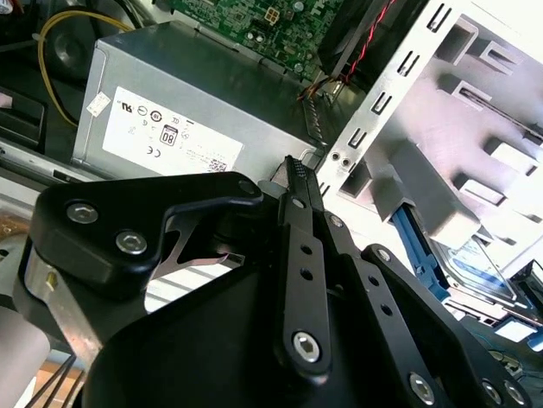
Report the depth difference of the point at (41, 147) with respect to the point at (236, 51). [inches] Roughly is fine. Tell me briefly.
I'd say -4 inches.

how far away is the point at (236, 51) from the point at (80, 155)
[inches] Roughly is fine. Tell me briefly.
Best guess: 7 inches.

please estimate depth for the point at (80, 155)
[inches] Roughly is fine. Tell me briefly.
Approximately 8 inches.

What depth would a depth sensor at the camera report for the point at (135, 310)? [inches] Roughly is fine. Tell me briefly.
Its depth is about 3 inches.

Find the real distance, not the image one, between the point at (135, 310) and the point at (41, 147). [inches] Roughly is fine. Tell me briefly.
About 7 inches.

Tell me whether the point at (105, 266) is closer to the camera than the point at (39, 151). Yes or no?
Yes.

